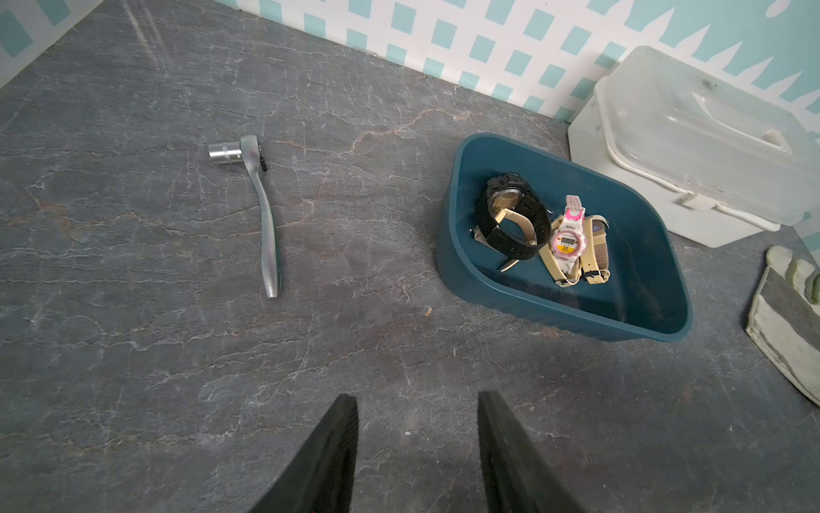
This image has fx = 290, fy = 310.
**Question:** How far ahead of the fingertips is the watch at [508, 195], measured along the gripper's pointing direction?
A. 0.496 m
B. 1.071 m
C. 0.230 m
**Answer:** C

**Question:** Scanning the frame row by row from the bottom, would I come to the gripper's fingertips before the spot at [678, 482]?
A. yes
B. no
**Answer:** B

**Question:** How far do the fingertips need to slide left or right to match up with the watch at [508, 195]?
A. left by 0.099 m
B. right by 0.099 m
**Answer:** B

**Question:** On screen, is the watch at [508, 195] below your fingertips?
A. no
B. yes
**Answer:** A

